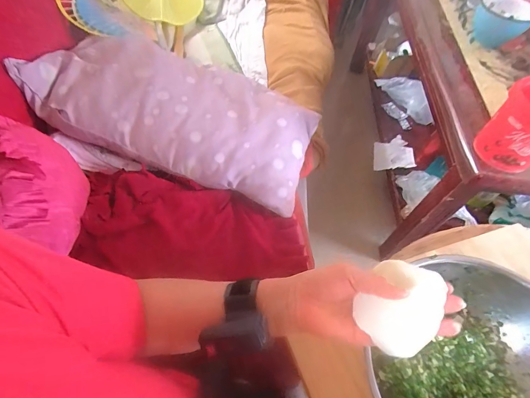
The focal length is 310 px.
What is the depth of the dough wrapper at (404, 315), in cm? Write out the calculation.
Endpoints: (400, 260), (400, 358)
Real span ≈ 9.4 cm
Span in the image = 358 - 260 = 98 px
Depth = focal length × real span / span in the image = 310 × 9.4 / 98 = 29.7 cm
